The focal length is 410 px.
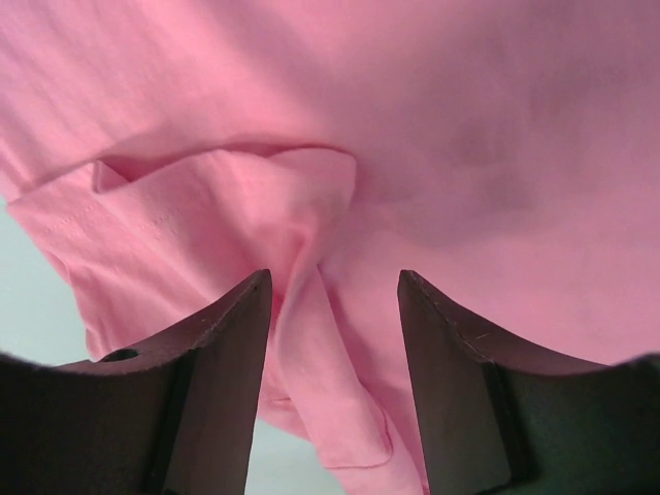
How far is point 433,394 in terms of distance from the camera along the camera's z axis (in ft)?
0.335

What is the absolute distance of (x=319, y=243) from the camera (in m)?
0.171

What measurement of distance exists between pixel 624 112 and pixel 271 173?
13.1 centimetres

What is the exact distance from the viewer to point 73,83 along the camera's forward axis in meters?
0.159

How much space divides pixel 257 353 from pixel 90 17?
0.135 meters

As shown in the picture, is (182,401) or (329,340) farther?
(329,340)

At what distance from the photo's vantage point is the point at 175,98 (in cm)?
15.6

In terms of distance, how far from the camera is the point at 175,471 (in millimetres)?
67

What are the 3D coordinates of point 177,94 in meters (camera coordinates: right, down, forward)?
(-0.061, -0.060, 0.155)

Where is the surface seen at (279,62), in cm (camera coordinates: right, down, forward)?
(-2.0, -6.8, 14.5)

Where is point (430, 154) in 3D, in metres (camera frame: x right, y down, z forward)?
(0.037, -0.037, 0.155)

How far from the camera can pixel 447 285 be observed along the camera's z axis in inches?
7.29

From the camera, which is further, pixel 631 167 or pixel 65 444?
pixel 631 167

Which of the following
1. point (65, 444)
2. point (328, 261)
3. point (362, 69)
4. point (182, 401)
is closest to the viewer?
point (65, 444)

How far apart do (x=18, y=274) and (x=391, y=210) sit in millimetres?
214

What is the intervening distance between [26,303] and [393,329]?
0.218m

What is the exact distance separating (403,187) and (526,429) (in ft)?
0.395

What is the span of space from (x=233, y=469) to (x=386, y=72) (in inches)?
5.26

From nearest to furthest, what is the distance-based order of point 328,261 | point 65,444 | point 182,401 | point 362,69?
1. point 65,444
2. point 182,401
3. point 362,69
4. point 328,261

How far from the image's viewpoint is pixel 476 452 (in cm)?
7.3

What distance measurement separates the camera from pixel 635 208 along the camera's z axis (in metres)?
0.156

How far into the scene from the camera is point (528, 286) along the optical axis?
0.591 feet

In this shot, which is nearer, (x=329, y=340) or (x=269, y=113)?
(x=269, y=113)
